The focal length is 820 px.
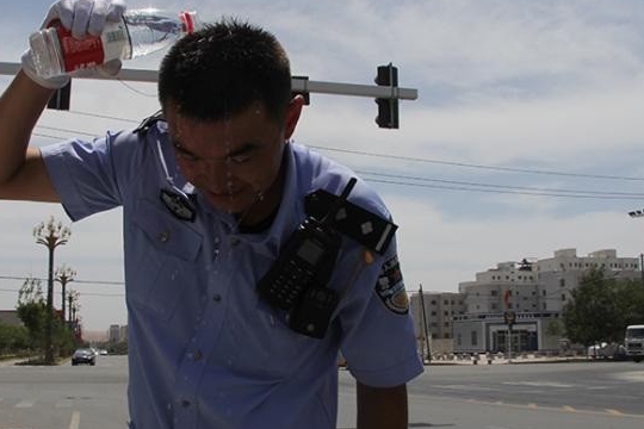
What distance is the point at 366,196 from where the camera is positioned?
6.57 ft

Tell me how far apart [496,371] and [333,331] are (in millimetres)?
43454

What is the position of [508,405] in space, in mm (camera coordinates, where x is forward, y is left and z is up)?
(18375, -4044, -4188)

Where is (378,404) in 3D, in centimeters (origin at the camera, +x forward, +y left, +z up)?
(203, -14, -47)

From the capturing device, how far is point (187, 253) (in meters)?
1.93

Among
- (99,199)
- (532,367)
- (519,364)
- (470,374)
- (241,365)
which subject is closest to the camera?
(241,365)

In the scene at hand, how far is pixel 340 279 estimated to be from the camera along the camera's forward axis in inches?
75.3

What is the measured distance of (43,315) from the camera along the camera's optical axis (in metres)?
53.8

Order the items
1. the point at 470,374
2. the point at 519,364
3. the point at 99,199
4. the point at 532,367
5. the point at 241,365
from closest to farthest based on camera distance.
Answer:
the point at 241,365 → the point at 99,199 → the point at 470,374 → the point at 532,367 → the point at 519,364

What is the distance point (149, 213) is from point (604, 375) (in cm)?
3798

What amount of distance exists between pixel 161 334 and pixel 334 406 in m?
0.46

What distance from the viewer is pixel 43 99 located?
6.66 ft

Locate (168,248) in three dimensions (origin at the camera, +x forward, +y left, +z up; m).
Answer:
(1.94, 0.37, -0.08)

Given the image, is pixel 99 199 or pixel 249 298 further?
pixel 99 199

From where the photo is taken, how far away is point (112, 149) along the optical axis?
2.14m

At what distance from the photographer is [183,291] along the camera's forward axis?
1909 mm

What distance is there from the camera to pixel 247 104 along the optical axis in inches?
70.4

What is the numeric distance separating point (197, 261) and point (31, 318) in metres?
55.5

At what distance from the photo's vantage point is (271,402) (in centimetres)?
182

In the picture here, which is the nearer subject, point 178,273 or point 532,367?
point 178,273

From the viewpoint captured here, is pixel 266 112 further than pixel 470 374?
No

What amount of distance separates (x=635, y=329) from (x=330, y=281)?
205 ft

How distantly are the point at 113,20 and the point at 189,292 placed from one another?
0.71m
